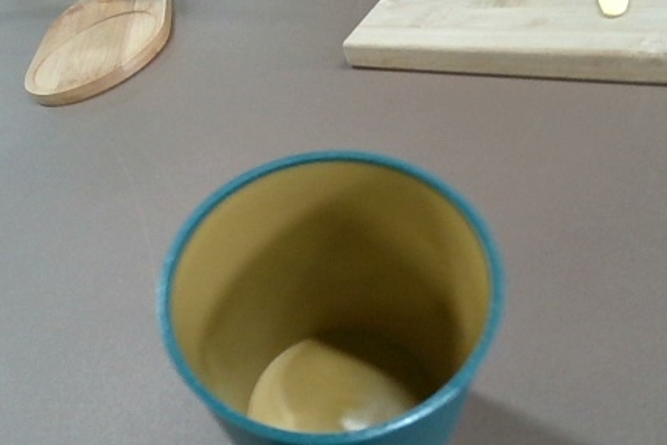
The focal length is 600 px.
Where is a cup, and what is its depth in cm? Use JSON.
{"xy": [330, 296], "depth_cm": 20.2}
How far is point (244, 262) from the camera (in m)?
0.17
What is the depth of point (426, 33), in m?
0.37
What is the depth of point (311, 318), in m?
0.21
